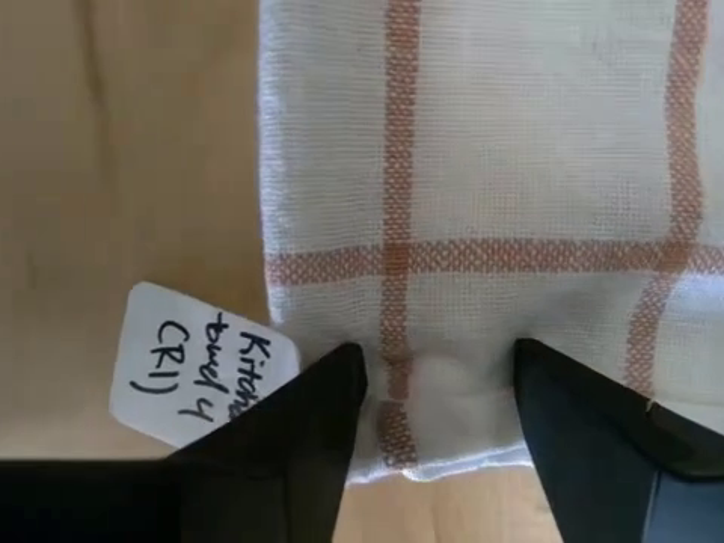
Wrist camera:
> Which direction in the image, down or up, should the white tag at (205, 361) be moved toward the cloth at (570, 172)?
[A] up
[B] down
A
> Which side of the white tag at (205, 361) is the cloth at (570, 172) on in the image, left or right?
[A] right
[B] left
A
